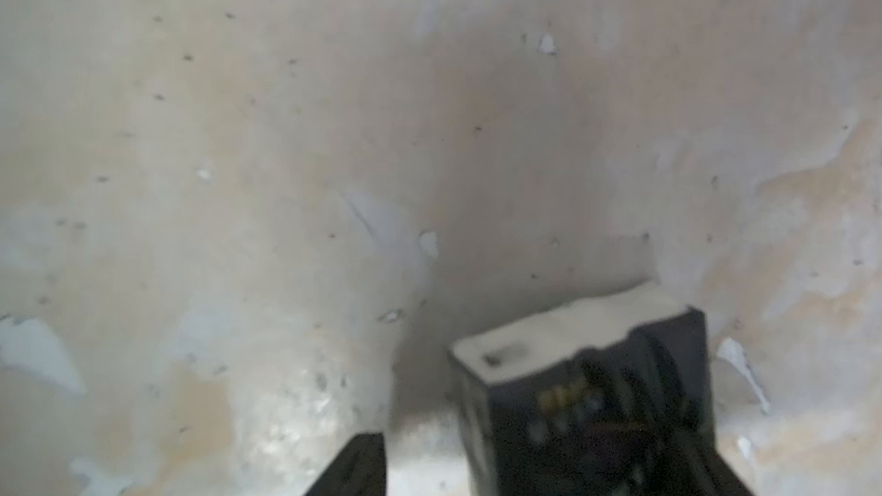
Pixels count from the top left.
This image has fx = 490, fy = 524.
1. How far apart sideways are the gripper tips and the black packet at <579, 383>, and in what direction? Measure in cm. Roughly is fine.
I'd say 1 centimeter right.
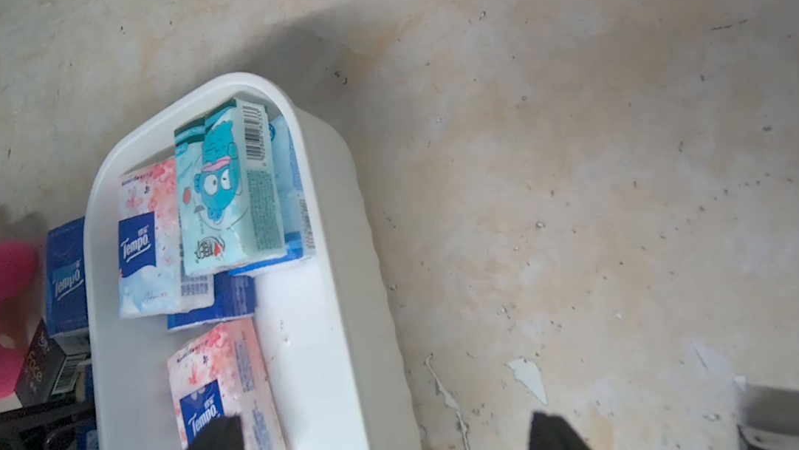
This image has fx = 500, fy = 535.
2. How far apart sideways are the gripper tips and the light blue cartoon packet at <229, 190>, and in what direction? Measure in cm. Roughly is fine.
I'd say 7 centimeters left.
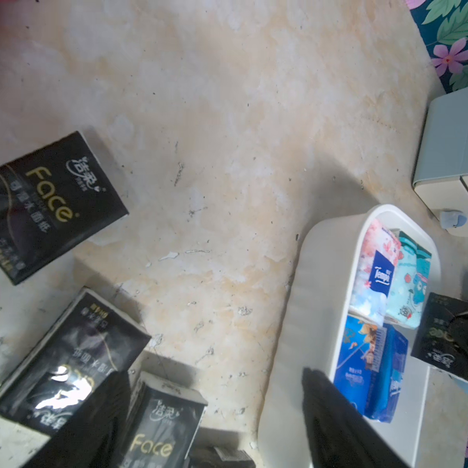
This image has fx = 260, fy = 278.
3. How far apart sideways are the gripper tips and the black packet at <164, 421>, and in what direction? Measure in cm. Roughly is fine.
I'd say 3 centimeters left.
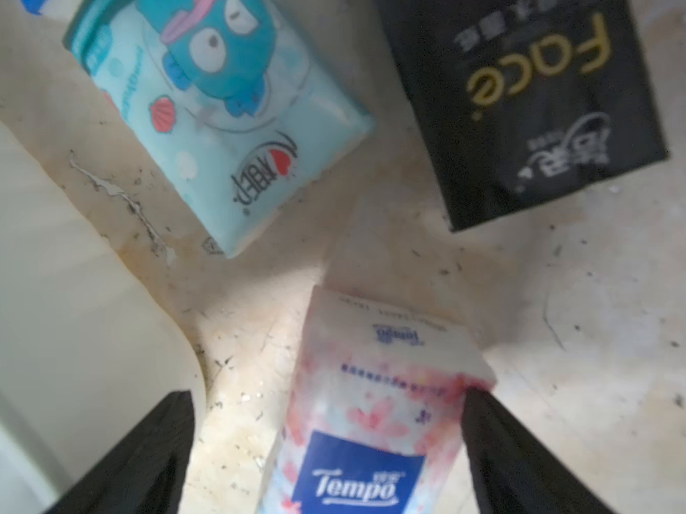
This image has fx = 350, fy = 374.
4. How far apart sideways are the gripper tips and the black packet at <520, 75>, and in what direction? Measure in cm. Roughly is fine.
I'd say 4 centimeters right.
